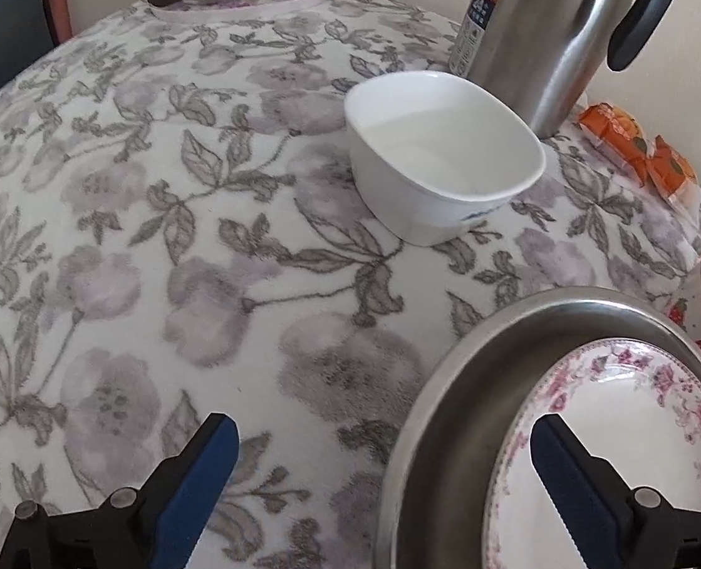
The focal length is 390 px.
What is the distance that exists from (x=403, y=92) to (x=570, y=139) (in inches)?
7.97

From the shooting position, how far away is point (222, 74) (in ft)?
0.980

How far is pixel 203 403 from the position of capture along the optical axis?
0.172 meters

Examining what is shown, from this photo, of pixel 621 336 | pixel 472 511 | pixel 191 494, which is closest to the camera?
pixel 191 494

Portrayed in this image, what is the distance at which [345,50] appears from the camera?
0.337 meters

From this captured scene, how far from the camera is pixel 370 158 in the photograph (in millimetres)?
186

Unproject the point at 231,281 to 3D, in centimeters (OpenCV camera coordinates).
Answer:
(-6.5, -0.2, 20.4)

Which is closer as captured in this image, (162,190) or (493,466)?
(493,466)

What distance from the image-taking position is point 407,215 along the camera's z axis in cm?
20.1

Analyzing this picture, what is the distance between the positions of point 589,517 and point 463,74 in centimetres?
33.3

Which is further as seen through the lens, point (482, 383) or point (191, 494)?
point (482, 383)

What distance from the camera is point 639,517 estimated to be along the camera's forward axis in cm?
5.2

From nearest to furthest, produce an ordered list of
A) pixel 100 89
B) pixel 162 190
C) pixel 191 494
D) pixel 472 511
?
pixel 191 494 < pixel 472 511 < pixel 162 190 < pixel 100 89

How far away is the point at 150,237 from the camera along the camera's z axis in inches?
8.34

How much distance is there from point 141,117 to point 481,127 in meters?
0.259

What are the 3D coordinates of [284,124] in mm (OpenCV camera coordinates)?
(-49, -114, 256)

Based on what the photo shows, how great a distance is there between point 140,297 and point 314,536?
0.506 ft

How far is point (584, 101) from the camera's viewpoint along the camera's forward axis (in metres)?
0.363

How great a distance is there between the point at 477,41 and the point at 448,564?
34.7cm

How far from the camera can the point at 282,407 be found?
0.576ft

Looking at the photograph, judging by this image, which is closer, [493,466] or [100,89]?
[493,466]

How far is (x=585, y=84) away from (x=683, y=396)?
0.881 ft

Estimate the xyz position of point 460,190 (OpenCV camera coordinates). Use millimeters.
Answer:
(75, -66, 253)
